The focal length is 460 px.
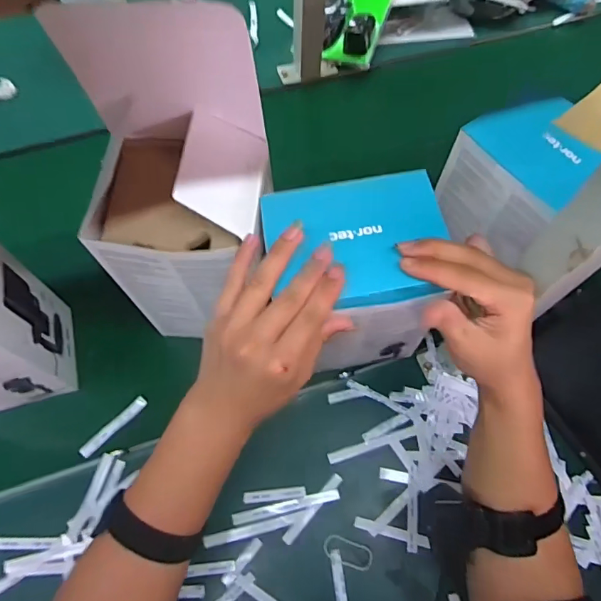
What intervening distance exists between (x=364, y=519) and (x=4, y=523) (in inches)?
15.54

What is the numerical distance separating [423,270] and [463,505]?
216 millimetres

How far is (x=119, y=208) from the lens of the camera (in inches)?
16.30

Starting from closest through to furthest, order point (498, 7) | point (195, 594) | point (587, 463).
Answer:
point (195, 594) → point (587, 463) → point (498, 7)

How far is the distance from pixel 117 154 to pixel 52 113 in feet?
2.375

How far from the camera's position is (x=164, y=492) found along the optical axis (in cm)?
34.7

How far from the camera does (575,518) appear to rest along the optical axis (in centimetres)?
50.7

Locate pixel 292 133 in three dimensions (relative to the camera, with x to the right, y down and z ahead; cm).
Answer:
(-1.4, -29.5, 81.2)

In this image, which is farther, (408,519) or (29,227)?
(29,227)

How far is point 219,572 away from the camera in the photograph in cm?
47.7

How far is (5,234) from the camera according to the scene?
2.512 feet

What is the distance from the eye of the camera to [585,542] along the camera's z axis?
49.9 cm

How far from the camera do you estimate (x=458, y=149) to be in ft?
1.519

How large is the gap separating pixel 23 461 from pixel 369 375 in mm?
553

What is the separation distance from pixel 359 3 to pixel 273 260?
2.223 feet

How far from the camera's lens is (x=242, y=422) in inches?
13.94

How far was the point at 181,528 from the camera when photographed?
0.348 metres

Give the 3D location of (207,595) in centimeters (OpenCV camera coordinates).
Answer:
(-9.5, 30.3, 47.2)

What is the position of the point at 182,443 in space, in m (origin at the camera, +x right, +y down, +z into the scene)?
(-0.091, 0.110, 0.355)

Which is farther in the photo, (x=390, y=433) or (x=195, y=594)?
(x=390, y=433)

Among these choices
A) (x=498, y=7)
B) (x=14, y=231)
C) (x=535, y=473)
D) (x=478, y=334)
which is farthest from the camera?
(x=498, y=7)

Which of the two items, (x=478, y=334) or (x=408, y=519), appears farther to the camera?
(x=408, y=519)

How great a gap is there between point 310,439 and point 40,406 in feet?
1.543
